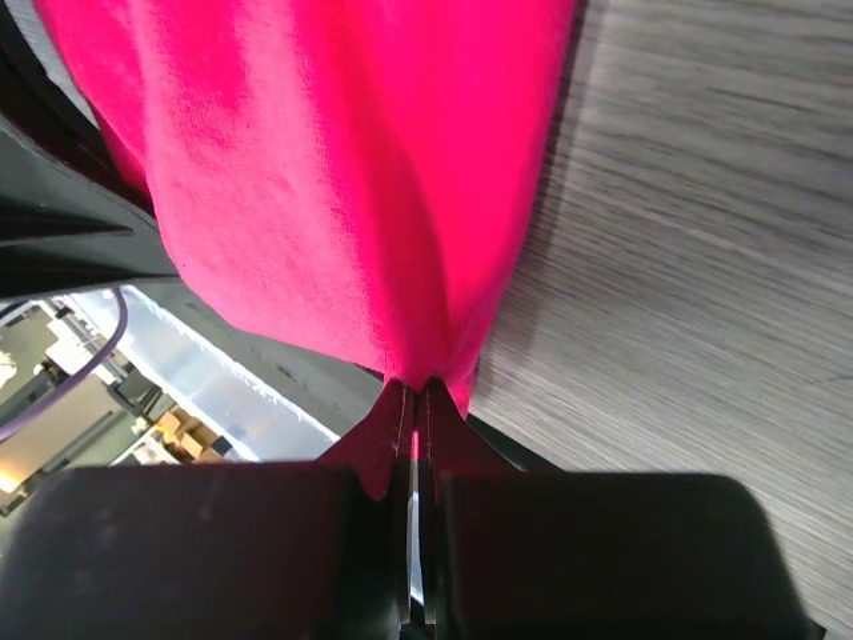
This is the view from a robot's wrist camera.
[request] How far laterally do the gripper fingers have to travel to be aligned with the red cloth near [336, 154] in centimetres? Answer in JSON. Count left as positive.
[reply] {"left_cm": 1.6}
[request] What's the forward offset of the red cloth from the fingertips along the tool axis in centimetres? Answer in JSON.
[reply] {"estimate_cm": 1.2}
